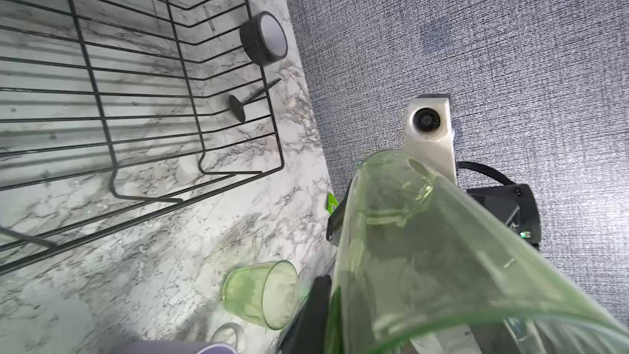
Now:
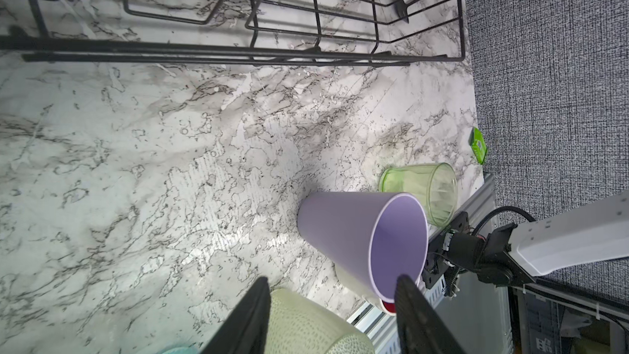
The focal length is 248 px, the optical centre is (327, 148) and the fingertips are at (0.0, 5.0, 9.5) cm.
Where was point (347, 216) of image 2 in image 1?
out of view
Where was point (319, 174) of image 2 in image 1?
[128, 320]
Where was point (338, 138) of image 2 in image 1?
[158, 264]
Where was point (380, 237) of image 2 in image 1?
out of view
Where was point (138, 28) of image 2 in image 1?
out of view
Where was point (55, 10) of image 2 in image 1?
out of view
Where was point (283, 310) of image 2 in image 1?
out of view
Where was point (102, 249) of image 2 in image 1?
out of view
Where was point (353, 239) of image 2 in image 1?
out of view
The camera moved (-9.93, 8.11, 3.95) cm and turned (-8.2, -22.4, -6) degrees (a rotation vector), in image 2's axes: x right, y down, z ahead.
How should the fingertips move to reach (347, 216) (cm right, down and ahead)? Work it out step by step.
In image 1: out of view, so can't triangulate
Depth by eye ~ 22.3 cm
Right of the camera ~ 1.8 cm
Down from the camera ~ 5.7 cm
Offset = (right, down, depth) - fingertips = (1.8, 5.7, 22.3) - (0.0, 5.0, 9.5) = (1.8, 0.7, 12.8) cm
Between the fingers? no
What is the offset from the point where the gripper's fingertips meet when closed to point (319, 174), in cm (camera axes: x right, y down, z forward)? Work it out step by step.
In image 1: (128, 320)
Lens distortion: small
Corrected for the turn = (128, 320) rotated by (8.2, 22.4, 6) degrees = (252, 234)
Disparity in x = 252 - 319 = -67 px
Pixels from centre = 252 - 327 = -75 px
Depth = (focal length * move right - pixels from centre * move ahead) / disparity = (248 * (-9.93) - (-75) * 3.95) / (-67) = (-2462.64 - (-296.25)) / (-67) = -2166.39 / (-67) = 32.3 cm
Right of the camera ~ -1.0 cm
Down from the camera ~ 3.1 cm
Offset = (right, down, depth) - fingertips = (-1.0, 3.1, 32.3) - (0.0, 5.0, 9.5) = (-1.0, -1.9, 22.8) cm
Between the fingers? no
